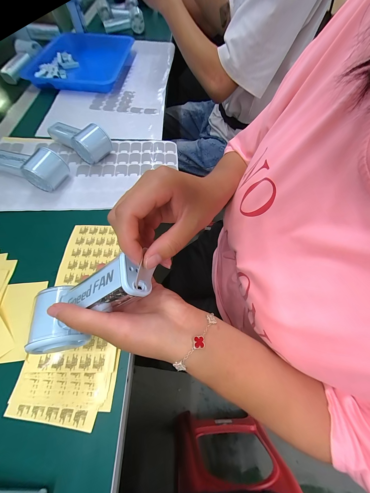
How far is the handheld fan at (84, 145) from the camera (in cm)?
40.4
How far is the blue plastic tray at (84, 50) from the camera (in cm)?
60.0
